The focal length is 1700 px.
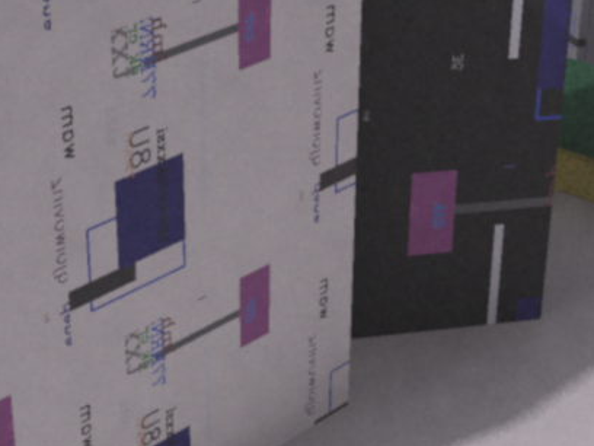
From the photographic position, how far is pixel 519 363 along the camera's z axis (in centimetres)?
60.9

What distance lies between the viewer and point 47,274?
0.461m

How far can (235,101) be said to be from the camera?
48.6 cm

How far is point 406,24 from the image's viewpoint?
21.97 inches

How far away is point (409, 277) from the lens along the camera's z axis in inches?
24.06

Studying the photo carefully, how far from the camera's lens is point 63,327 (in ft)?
1.552

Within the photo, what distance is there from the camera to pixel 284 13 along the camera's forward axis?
1.597 ft

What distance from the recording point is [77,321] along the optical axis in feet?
1.563

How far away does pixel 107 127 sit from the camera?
1.493ft
